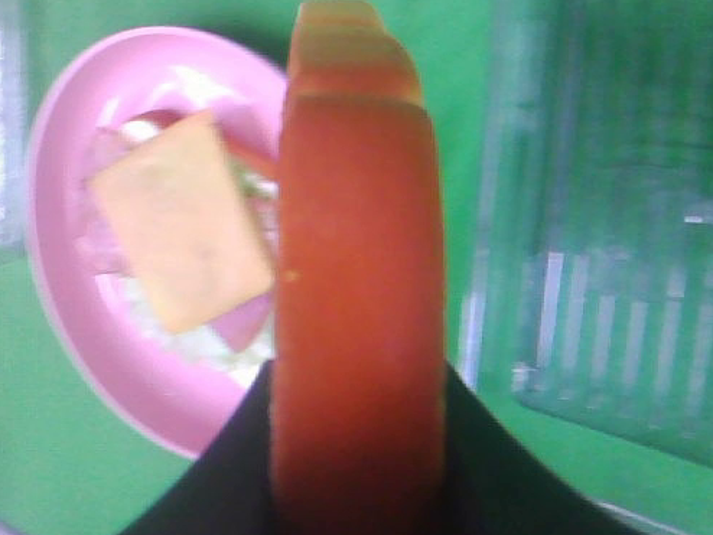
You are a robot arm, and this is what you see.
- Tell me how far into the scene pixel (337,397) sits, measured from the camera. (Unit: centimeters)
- 7.2 centimetres
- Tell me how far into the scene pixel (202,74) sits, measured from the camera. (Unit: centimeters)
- 33.3 centimetres
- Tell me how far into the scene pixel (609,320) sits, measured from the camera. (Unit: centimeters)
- 27.9 centimetres
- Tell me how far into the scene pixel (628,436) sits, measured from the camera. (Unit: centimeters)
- 28.6 centimetres
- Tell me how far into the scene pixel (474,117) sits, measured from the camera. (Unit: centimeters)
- 28.7 centimetres
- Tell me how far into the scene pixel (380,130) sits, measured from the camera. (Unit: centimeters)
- 7.6 centimetres
